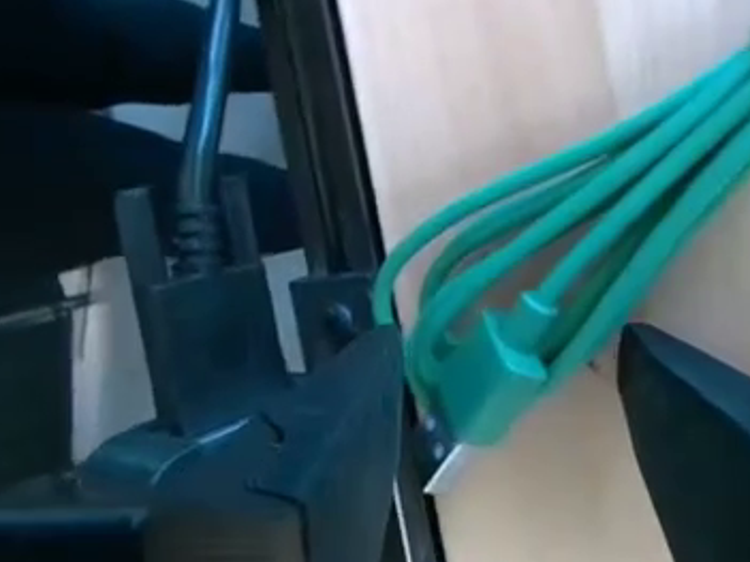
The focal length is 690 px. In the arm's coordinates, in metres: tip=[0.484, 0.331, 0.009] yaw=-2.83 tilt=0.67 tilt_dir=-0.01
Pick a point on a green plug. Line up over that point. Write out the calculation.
Green plug: pixel (466, 407)
Going straight down, the gripper lands at: (524, 348)
Error right in the picture ≈ -0.003 m
Error up in the picture ≈ -0.006 m
Picture right, in the arm's axes = (cos(yaw), sin(yaw)) = (cos(-2.83), sin(-2.83)) = (-0.952, -0.307)
Picture up, in the arm's axes = (-sin(yaw), cos(yaw)) = (0.307, -0.952)
Move = error right × picture right + error up × picture up = -0.003 × (-0.952, -0.307) + (-0.006) × (0.307, -0.952) = (0.001, 0.007) m
New position = tip + move = (0.484, 0.331) + (0.001, 0.007) = (0.485, 0.338) m
Length of the move = √(0.001² + 0.007²) = 0.007 m
Lined up already (within 0.02 m)? 0.007 < 0.02, so yes
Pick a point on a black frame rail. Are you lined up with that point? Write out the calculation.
Black frame rail: pixel (295, 101)
Going straight down, the gripper lands at: (524, 348)
Error right in the picture ≈ -0.045 m
Error up in the picture ≈ 0.039 m
Picture right, in the arm's axes = (cos(yaw), sin(yaw)) = (cos(-2.83), sin(-2.83)) = (-0.952, -0.307)
Picture up, in the arm's axes = (-sin(yaw), cos(yaw)) = (0.307, -0.952)
Move = error right × picture right + error up × picture up = -0.045 × (-0.952, -0.307) + 0.039 × (0.307, -0.952) = (0.055, -0.023) m
New position = tip + move = (0.484, 0.331) + (0.055, -0.023) = (0.539, 0.308) m
Length of the move = √(0.055² + (-0.023)²) = 0.060 m
Lined up (within 0.02 m)? 0.060 ≥ 0.02, so no
